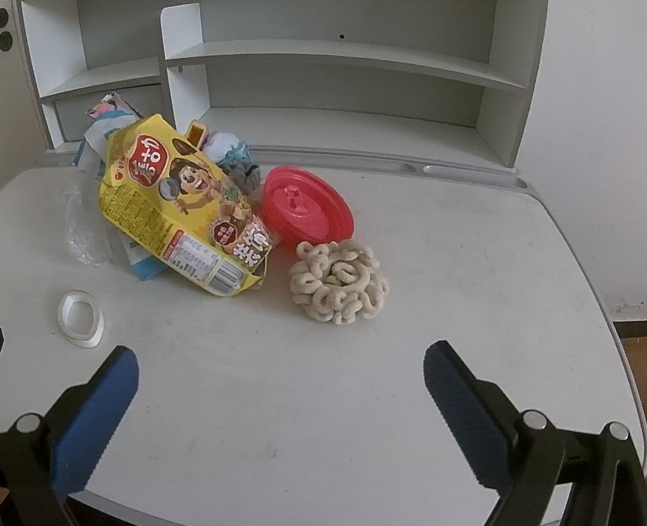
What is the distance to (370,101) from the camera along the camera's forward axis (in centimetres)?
52.9

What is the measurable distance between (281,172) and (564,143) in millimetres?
641

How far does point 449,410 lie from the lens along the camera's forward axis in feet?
0.298

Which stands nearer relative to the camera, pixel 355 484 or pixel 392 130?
pixel 355 484

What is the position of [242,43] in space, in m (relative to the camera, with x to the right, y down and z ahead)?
(-0.110, -0.322, 0.430)

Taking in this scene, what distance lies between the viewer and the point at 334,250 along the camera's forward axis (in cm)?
25.0

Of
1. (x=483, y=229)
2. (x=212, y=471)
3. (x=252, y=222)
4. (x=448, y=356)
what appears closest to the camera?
(x=448, y=356)

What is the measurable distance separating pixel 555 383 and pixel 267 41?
538 mm

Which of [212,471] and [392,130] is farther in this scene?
[392,130]

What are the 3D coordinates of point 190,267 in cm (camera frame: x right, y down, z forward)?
(-9.3, 0.4, 23.3)

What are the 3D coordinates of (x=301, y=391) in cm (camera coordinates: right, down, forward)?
(-1.2, 7.8, 20.3)

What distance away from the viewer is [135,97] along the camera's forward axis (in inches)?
15.95

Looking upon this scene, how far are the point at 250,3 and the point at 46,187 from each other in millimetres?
407

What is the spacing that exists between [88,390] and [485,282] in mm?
289

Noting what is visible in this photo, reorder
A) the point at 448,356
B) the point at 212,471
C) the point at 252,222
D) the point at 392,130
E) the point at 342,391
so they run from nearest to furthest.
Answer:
1. the point at 448,356
2. the point at 212,471
3. the point at 342,391
4. the point at 252,222
5. the point at 392,130

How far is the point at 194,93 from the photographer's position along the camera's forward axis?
0.467 m

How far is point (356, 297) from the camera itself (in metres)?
0.227

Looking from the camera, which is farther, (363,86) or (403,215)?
(363,86)

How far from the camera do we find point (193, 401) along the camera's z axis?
0.190 metres

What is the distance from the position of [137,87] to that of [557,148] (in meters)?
0.779

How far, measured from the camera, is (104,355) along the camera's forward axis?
8.00 inches

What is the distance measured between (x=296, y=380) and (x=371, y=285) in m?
0.080

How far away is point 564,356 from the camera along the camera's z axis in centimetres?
22.4
